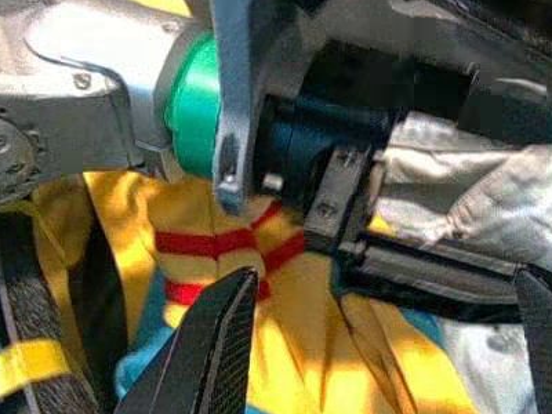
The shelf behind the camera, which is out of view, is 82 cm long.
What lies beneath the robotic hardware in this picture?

It is above a crumpled pile of colourful fabric.

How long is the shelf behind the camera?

82 cm

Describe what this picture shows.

Grey and black robot arm parts with a bright green band are seen close up over rumpled yellow, white and blue cloth with some red stripes.

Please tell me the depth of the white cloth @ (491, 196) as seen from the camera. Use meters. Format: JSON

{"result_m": 0.21}

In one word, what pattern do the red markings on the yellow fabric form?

Stripes

